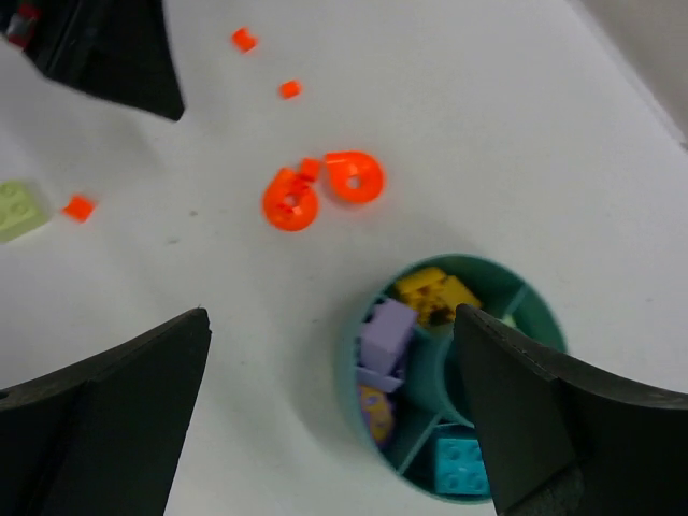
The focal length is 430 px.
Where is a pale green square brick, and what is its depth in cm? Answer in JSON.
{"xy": [23, 215], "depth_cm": 29.4}
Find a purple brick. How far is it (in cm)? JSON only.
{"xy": [385, 335], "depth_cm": 23.8}
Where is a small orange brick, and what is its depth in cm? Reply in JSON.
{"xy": [290, 88], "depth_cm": 37.8}
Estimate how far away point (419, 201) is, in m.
0.39
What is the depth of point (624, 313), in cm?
40.7
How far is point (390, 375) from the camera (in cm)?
26.3
